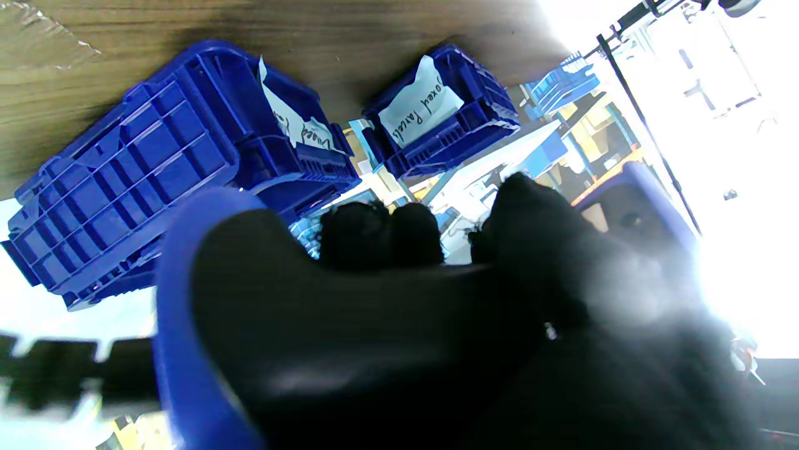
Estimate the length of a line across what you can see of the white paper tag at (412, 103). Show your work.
Actual size ≈ 12.2 cm
Edges: (384, 125), (442, 82)
Size in pixels = √((442 − 384)² + (125 − 82)²) = 72 px
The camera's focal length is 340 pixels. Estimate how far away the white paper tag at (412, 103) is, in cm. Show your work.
Depth = focal length × actual size ÷ size in pixels = 340 × 12.2 ÷ 72 = 57.6 cm
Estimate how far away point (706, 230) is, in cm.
114.8
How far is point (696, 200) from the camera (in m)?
1.152
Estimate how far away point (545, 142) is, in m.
1.036
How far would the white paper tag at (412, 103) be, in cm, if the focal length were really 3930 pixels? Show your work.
Depth = focal length × actual size ÷ size in pixels = 3930 × 12.2 ÷ 72 = 665.9 cm
